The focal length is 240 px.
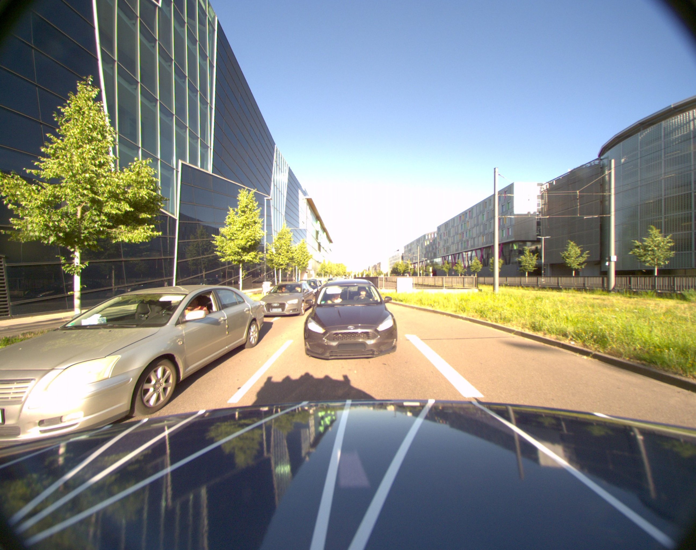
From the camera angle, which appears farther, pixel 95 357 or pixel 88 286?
pixel 88 286

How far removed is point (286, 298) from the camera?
995cm

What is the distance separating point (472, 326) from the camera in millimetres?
7762

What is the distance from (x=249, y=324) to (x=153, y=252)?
1359 cm

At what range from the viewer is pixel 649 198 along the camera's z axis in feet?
120

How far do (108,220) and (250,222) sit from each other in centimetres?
885

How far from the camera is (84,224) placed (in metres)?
6.37

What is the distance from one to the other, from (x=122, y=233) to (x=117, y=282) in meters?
7.15

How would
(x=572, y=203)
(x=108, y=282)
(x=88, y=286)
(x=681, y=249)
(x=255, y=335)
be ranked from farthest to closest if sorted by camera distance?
(x=572, y=203) > (x=681, y=249) > (x=108, y=282) > (x=88, y=286) > (x=255, y=335)

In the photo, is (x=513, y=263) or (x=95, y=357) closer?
(x=95, y=357)

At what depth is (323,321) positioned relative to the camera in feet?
15.2

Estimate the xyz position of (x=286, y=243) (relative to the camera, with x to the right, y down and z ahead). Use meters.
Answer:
(-6.71, -3.67, 26.04)

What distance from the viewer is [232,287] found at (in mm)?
24456

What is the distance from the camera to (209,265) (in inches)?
804

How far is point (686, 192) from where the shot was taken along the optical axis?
33044 millimetres

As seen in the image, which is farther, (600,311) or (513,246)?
(513,246)

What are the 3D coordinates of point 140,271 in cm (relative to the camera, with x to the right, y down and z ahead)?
(-1182, -36, 1384)

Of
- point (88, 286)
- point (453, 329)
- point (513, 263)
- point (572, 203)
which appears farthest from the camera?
point (513, 263)

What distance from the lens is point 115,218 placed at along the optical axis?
6783mm

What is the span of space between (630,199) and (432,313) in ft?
172

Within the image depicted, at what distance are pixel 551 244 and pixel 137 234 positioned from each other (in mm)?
73180

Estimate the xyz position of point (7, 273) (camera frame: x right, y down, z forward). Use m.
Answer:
(-11.91, -0.16, 8.51)

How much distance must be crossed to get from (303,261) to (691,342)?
114 feet
